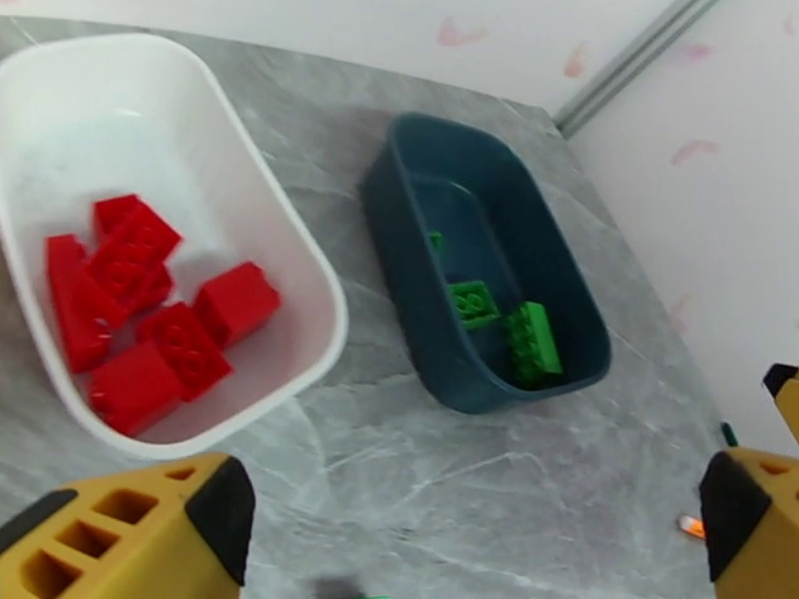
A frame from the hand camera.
[request] In the camera image, is the white tray near (106, 115) up or down from the green lego near (532, 341)?
[reply] up
[request] Which way, closer to the camera or farther from it, must the white tray near (106, 115) be carried to arrive at the green lego near (532, 341)?
[reply] farther
[request] The green lego near (532, 341) is fixed in place; which horizontal direction should the white tray near (106, 115) be shifted to reach it?
[reply] right
